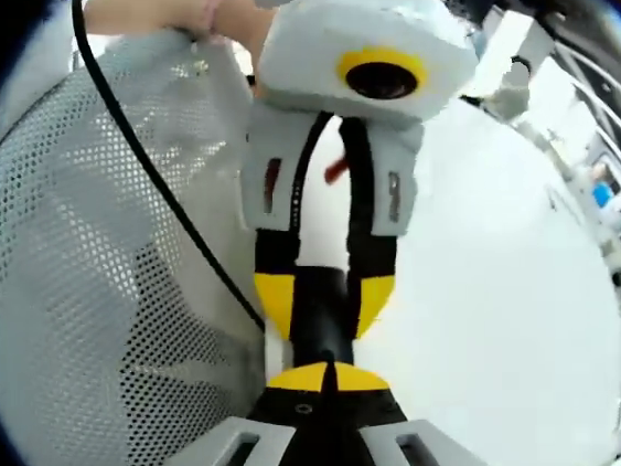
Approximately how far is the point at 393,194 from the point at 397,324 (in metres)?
0.09

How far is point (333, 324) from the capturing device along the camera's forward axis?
0.13m

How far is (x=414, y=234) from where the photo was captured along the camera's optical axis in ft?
0.64

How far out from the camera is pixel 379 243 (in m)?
0.12

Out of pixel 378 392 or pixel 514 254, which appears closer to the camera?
pixel 378 392

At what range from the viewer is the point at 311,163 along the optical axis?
225mm

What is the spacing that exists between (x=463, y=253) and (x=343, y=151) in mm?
166

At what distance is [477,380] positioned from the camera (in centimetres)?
12.2

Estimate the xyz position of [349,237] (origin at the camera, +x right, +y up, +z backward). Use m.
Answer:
(0.021, -0.003, -0.129)

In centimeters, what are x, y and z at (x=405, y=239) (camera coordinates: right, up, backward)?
(8.2, -0.5, -19.1)

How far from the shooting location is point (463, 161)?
0.30 m

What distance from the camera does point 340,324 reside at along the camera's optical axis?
128 millimetres

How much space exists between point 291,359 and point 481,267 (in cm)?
19.8

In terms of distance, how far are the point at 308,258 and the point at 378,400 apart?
0.378 ft

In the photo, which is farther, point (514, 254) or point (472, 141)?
point (472, 141)

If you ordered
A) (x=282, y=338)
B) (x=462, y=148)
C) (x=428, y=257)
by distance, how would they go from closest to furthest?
(x=282, y=338)
(x=428, y=257)
(x=462, y=148)

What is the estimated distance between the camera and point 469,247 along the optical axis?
199 millimetres

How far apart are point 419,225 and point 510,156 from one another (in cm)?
47.9

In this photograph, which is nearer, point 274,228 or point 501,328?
point 274,228

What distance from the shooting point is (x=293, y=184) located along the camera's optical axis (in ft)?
0.34

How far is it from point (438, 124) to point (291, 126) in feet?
1.32

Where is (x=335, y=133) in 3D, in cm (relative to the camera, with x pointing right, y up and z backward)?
(2.9, 12.3, -26.7)

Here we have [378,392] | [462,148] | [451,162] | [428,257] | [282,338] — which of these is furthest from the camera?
[462,148]
